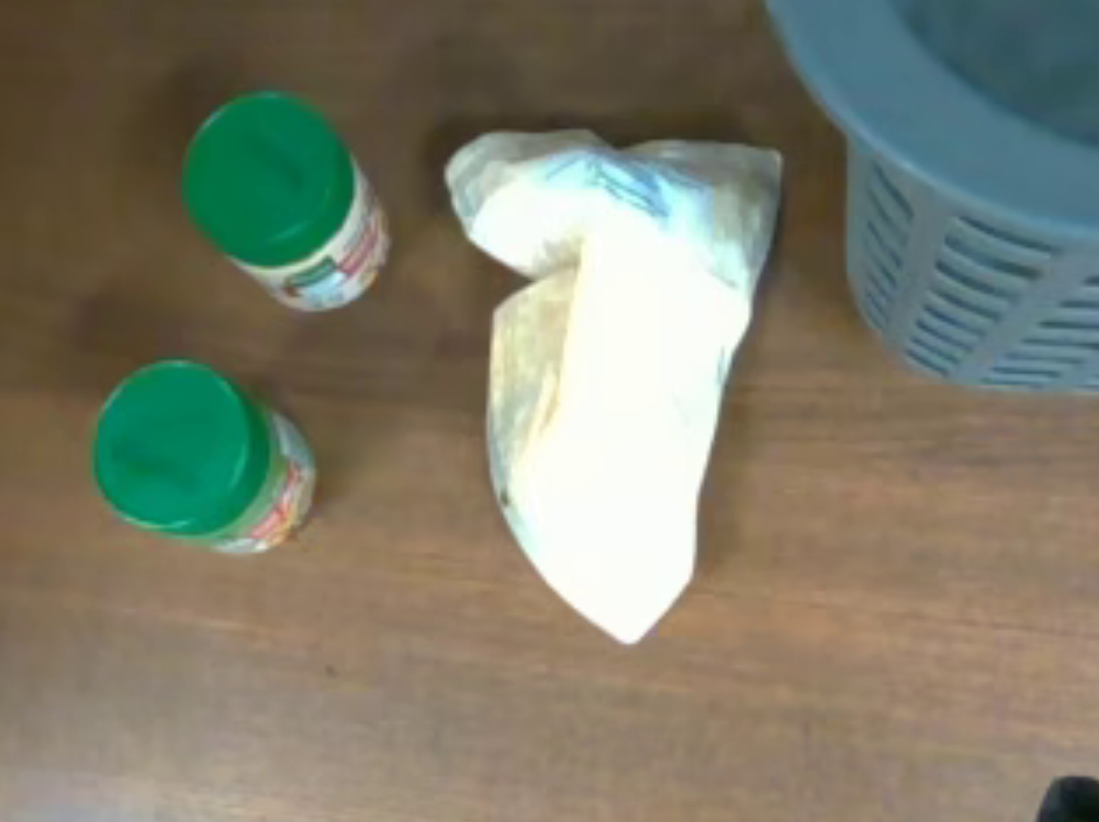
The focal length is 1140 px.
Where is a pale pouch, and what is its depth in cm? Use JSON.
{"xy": [631, 229], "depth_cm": 43.7}
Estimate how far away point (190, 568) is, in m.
0.511
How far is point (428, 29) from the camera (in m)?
0.539
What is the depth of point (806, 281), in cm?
47.2
